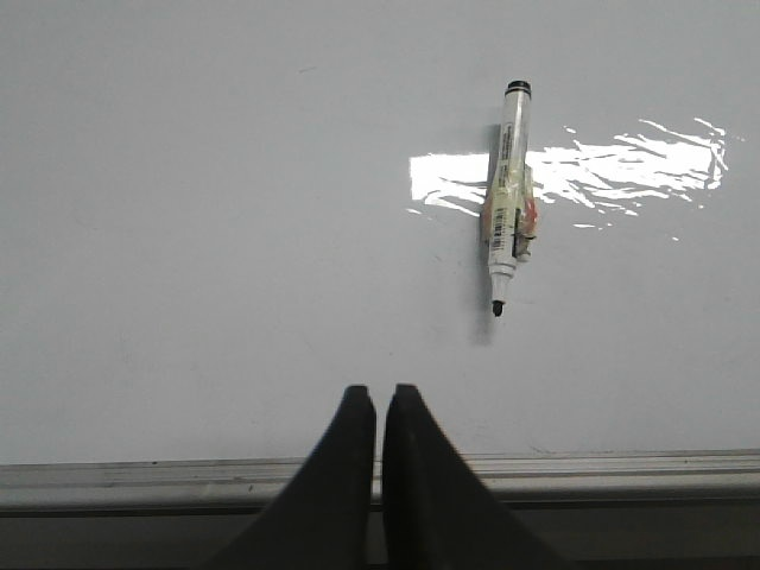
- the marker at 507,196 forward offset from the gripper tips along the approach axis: 8 in
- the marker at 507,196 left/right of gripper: right
